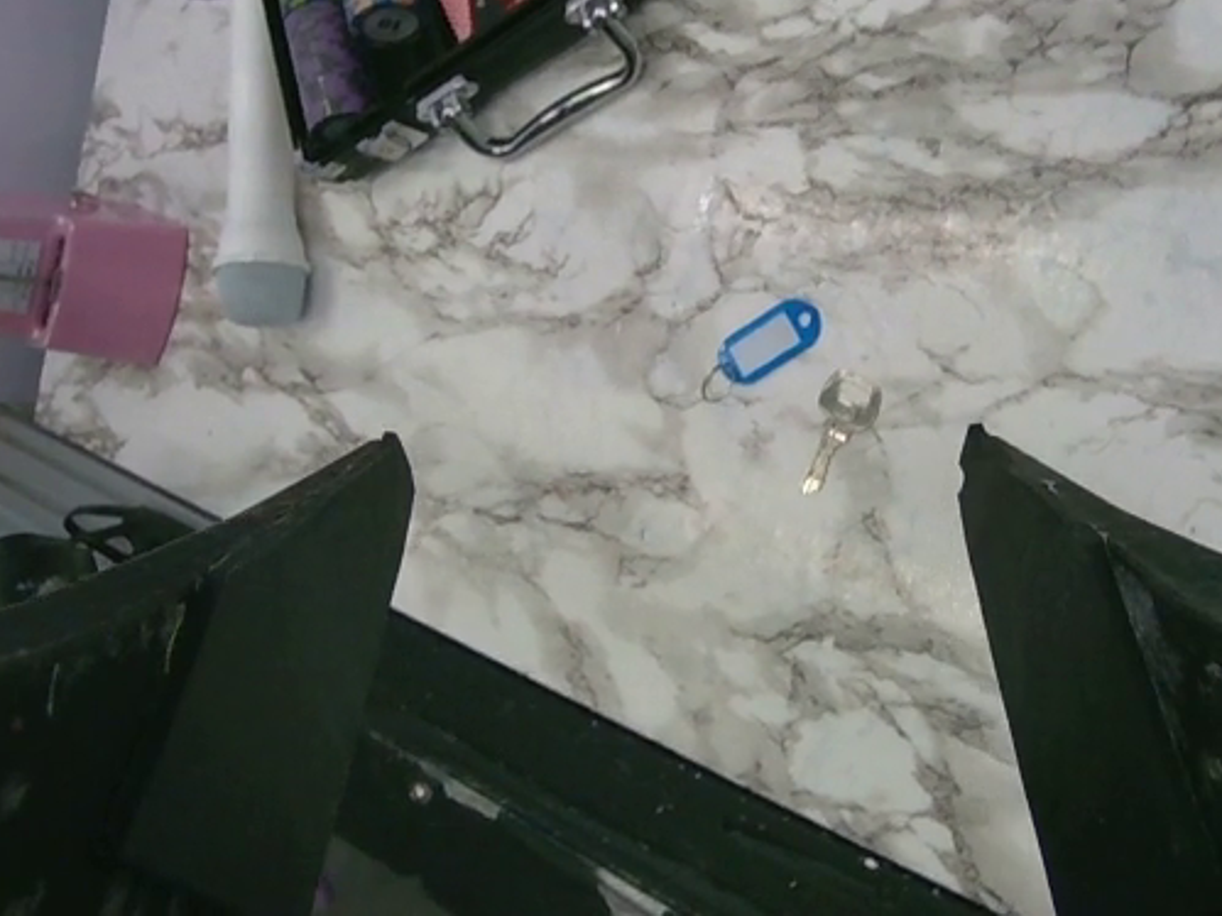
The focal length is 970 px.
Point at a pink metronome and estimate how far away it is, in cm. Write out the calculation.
Location: (55, 273)
Edge pixels: (37, 346), (64, 199)
Size in the image = √((64 - 37)² + (346 - 199)²) = 149 px
Actual size ≈ 9.0 cm
Depth = focal length · actual size / size in the image = 970 · 9.0 / 149 = 58.6 cm
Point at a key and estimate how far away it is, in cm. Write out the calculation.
Location: (848, 400)
Edge pixels: (821, 488), (859, 375)
Size in the image = √((859 - 821)² + (488 - 375)²) = 119 px
Actual size ≈ 4.9 cm
Depth = focal length · actual size / size in the image = 970 · 4.9 / 119 = 39.9 cm
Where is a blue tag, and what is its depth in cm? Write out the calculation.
Location: (782, 334)
Edge pixels: (720, 372), (816, 312)
Size in the image = √((816 - 720)² + (372 - 312)²) = 113 px
Actual size ≈ 5.0 cm
Depth = focal length · actual size / size in the image = 970 · 5.0 / 113 = 42.9 cm
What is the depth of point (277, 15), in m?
0.518
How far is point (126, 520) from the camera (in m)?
0.608
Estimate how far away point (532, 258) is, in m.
0.473
